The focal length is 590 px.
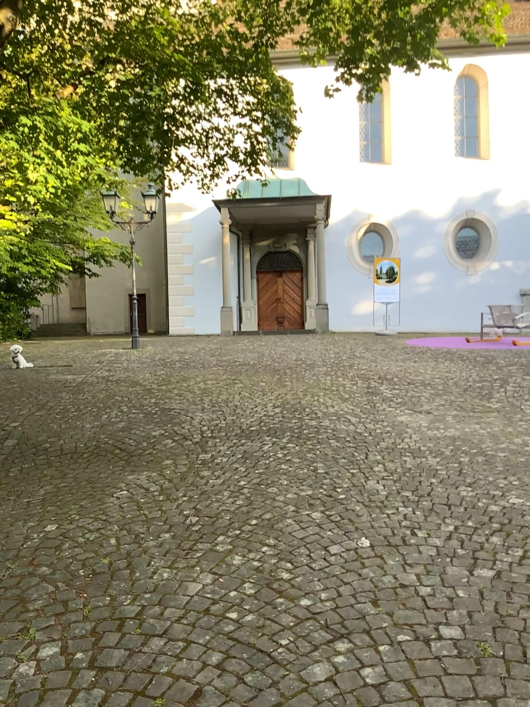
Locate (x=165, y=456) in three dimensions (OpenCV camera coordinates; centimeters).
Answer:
(-81, 90, 481)

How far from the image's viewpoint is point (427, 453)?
13.9ft

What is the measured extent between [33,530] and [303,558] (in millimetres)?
1637

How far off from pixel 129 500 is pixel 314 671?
6.84ft

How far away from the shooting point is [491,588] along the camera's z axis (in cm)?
237

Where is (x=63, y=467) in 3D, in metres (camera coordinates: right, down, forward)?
(-1.63, 0.99, 4.78)

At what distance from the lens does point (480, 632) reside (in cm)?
208

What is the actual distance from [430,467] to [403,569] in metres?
1.47

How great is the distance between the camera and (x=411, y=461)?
4.09 meters

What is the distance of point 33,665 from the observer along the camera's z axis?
207 centimetres

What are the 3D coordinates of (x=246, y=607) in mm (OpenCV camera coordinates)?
(-72, 1038, 2324)

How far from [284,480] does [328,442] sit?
38.8 inches

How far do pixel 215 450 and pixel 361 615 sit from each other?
274 centimetres

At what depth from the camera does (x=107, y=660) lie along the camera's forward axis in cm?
207

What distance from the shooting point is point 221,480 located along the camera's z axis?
4.00 meters

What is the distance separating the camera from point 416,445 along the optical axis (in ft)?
14.7

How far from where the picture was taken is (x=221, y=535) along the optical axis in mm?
3035
